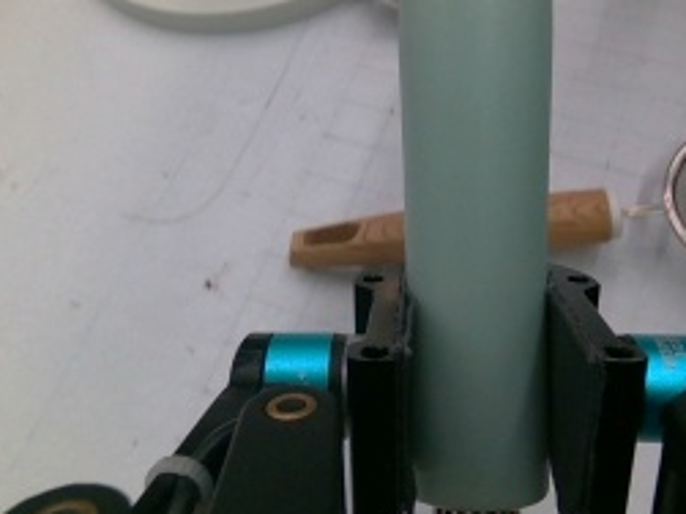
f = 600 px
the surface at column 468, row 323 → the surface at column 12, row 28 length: 33.7 centimeters
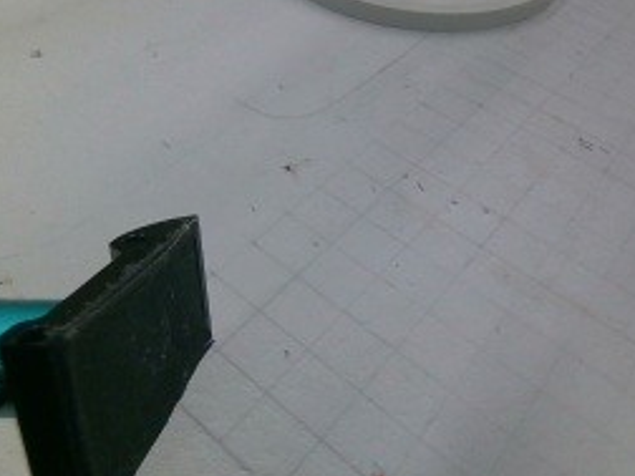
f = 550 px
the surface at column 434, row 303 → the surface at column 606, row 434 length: 7.2 centimeters
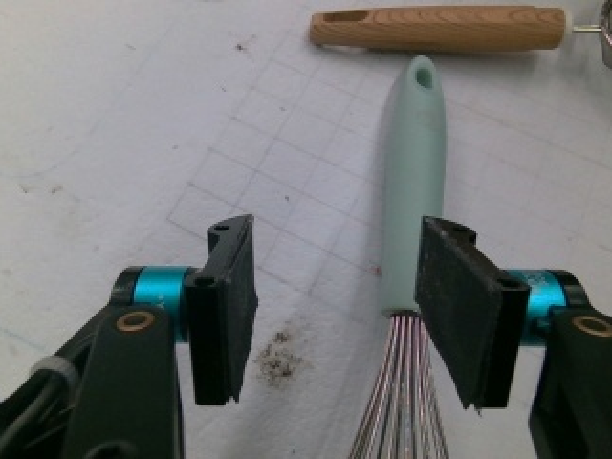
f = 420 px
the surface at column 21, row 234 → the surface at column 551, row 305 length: 20.1 centimeters
